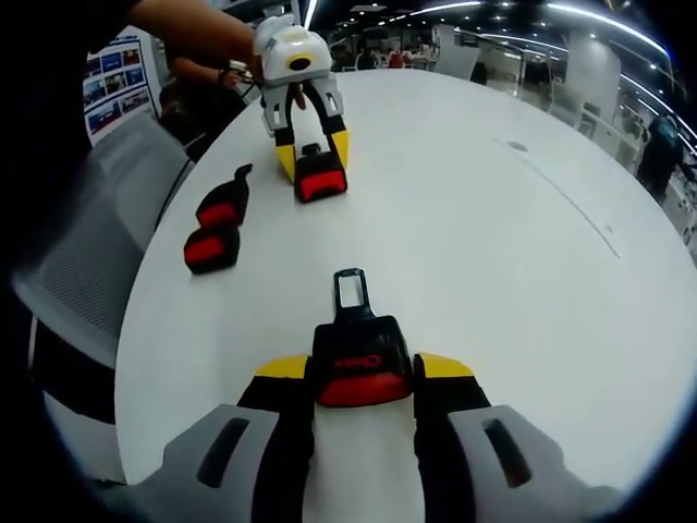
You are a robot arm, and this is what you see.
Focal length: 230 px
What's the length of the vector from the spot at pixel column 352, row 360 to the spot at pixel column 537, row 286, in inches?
6.1 in
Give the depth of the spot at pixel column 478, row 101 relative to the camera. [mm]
547 mm
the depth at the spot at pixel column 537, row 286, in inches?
5.6 in
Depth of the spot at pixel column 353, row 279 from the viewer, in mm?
157 mm
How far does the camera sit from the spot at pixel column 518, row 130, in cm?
38.6 cm
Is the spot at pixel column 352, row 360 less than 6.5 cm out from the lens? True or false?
false
